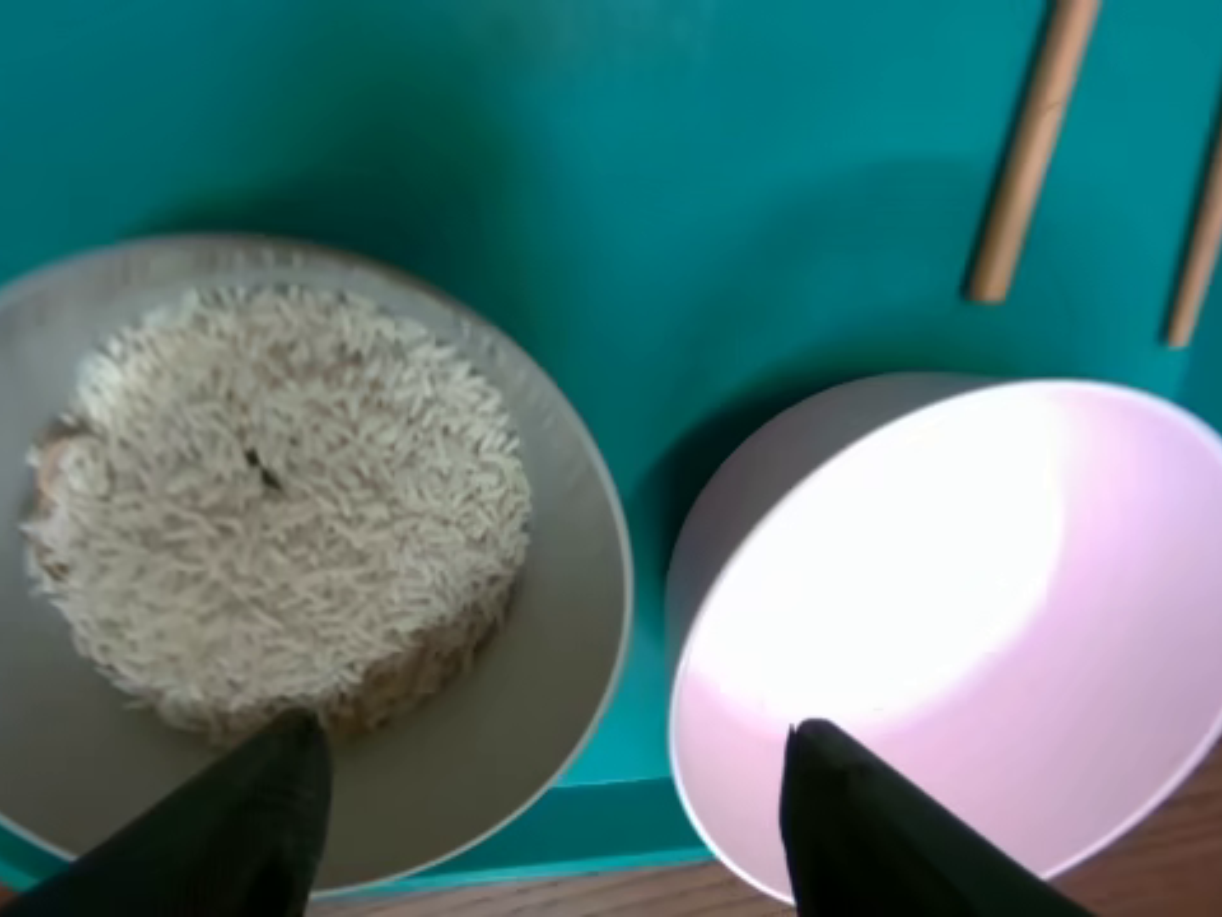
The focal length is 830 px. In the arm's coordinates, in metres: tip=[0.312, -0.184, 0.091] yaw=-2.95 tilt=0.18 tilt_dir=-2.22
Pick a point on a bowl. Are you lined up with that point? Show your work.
Bowl: pixel (973, 561)
Where the gripper would land: (504, 502)
Error right in the picture ≈ 0.106 m
Error up in the picture ≈ -0.019 m
Picture right, in the arm's axes = (cos(yaw), sin(yaw)) = (cos(-2.95), sin(-2.95)) = (-0.982, -0.190)
Picture up, in the arm's axes = (-sin(yaw), cos(yaw)) = (0.190, -0.982)
Move = error right · picture right + error up · picture up = 0.106 · (-0.982, -0.190) + (-0.019) · (0.190, -0.982) = (-0.108, -0.001) m
Target = tip + move = (0.312, -0.184) + (-0.108, -0.001) = (0.204, -0.185) m
Distance to move = √((-0.108)² + (-0.001)²) = 0.108 m
Lined up (within 0.02 m)? 0.108 ≥ 0.02, so no
